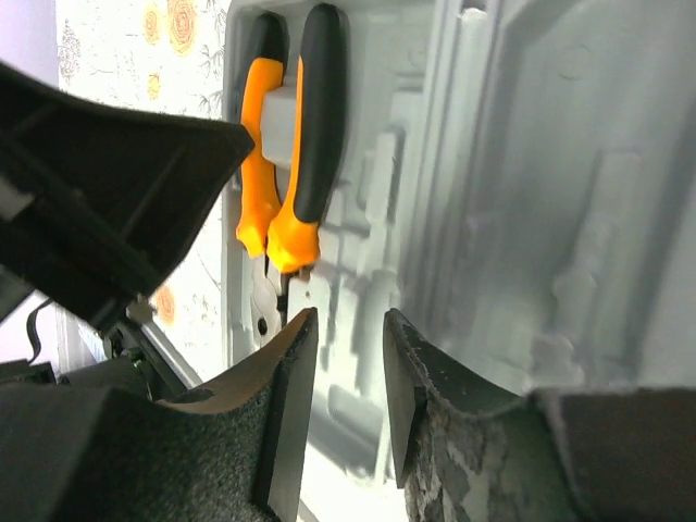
Input: Identify the one closer to the camera: the point at (168, 383) or the point at (141, 424). Reply in plain English.
Output: Looking at the point at (168, 383) and the point at (141, 424), the camera sits closer to the point at (141, 424).
Input: So how far away from us is the point at (426, 383) in this picture? Round it. Reply in plain English.
Output: Judging by eye, the point at (426, 383) is 8 cm from the camera.
Input: Is the camera closer to the point at (82, 375) than to the point at (576, 123)?
Output: Nope
Input: I need to know: is the point at (513, 482) nearer the camera than the point at (398, 101) is?
Output: Yep
